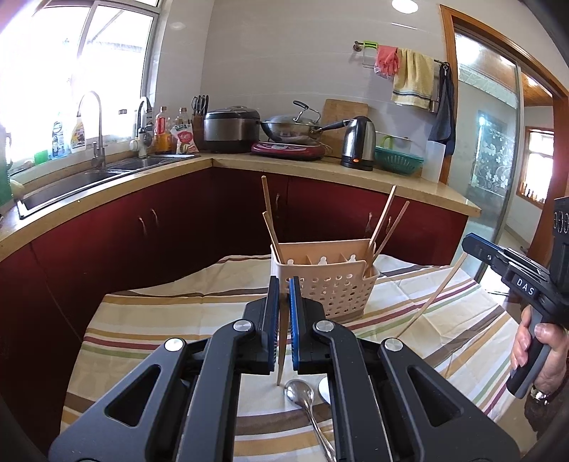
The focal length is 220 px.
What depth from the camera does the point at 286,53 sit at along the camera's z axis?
42.98 inches

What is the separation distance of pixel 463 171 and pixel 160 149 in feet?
6.315

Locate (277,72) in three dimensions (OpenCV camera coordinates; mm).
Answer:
(-46, -1028, 1168)

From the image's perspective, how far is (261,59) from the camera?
45.57 inches

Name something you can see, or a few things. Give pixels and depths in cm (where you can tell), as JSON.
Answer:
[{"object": "wooden chopstick", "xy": [282, 355]}, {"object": "silver spoon", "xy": [302, 398], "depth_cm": 23.6}, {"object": "striped tablecloth", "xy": [160, 320], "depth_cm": 33.6}, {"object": "beige perforated utensil caddy", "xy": [331, 284], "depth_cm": 32.3}]

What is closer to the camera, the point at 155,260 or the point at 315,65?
the point at 155,260

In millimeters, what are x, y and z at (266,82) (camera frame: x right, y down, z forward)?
(-120, -973, 1220)

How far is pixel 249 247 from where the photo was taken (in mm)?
1015

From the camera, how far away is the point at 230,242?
3.423 feet

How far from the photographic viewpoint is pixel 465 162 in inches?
42.22

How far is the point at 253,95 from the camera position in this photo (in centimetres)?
128.0

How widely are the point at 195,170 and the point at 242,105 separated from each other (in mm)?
823

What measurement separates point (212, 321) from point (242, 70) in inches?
61.45

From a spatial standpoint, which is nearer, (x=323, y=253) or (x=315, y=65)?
(x=323, y=253)

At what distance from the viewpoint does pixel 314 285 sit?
317mm

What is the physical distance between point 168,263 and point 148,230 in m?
0.173

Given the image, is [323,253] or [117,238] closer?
[323,253]

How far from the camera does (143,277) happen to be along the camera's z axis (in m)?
0.628
